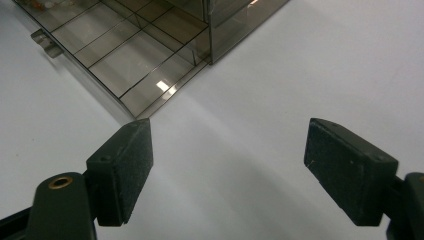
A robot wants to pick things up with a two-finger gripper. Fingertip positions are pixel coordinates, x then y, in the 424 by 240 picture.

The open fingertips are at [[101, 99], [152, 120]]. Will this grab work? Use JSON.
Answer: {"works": false, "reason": "slips"}

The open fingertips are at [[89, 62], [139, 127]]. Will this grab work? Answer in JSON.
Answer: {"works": false, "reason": "blocked"}

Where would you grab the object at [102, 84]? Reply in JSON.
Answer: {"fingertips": [[96, 114], [128, 77]]}

